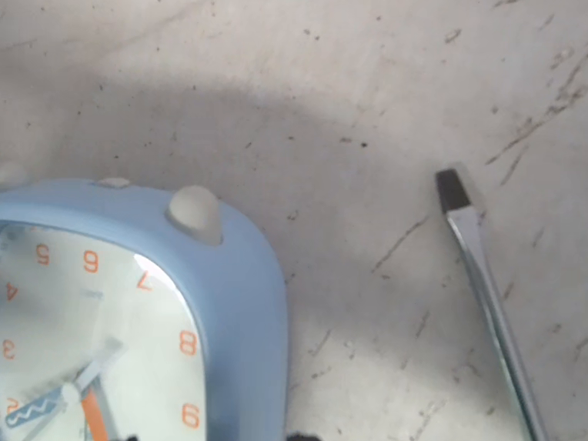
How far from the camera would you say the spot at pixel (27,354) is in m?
about 0.136 meters
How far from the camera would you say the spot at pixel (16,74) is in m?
about 0.171 meters
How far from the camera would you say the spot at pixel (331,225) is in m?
about 0.145 meters
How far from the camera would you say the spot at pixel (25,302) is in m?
about 0.133 meters
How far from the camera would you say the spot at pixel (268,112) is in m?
about 0.147 meters
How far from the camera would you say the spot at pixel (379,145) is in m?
about 0.140 meters
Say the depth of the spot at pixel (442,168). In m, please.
about 0.137 meters
